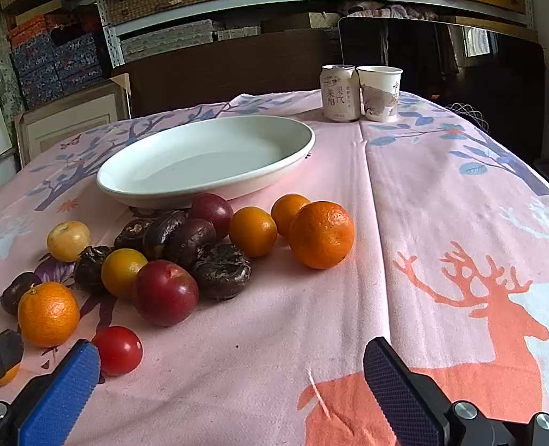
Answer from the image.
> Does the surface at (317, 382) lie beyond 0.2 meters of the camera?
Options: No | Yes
No
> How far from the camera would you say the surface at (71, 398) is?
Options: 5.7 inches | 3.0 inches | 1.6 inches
3.0 inches
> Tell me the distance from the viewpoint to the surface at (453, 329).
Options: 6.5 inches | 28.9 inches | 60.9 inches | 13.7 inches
6.5 inches
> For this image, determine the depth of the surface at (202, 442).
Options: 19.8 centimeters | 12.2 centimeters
12.2 centimeters
